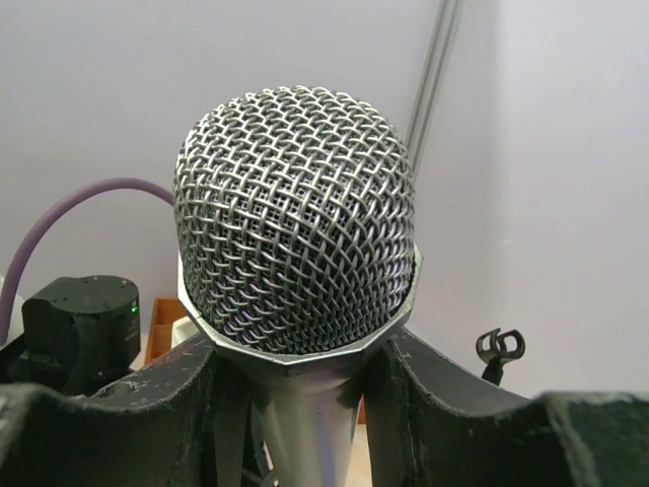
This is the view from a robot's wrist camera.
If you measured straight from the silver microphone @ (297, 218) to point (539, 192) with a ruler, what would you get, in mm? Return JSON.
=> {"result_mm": 708}
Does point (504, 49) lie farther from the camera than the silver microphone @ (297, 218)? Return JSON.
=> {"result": true}
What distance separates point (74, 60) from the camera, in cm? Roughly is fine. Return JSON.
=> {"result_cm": 57}
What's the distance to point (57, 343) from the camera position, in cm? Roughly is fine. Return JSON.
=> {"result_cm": 29}
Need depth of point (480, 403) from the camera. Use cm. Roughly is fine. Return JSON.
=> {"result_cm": 7}
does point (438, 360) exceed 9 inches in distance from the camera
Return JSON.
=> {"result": false}
